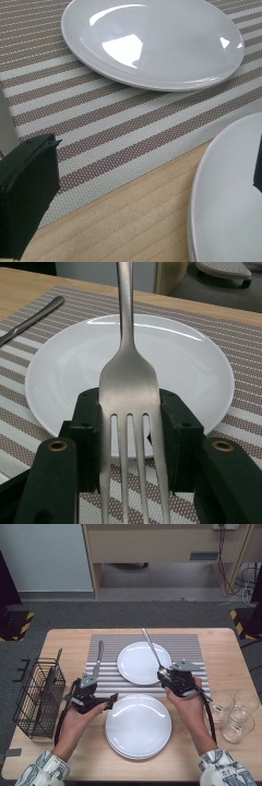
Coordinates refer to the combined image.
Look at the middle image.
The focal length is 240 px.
The range from the camera to the plate at (61, 371) is 9.9 inches.
The straight-line distance between the plate at (61, 371) and the point at (225, 321) is 8.9 inches.
Looking at the point at (57, 377) and the point at (34, 286), the camera sits closer to the point at (57, 377).
For the point at (193, 348) versus the point at (47, 305), closer to the camera is the point at (193, 348).
The point at (21, 463) sits 7.3 inches from the camera.
The actual distance between the point at (47, 305) and the point at (191, 361) is close to 9.2 inches.
Along the camera's viewing axis, the point at (191, 361) is 10.2 inches out.
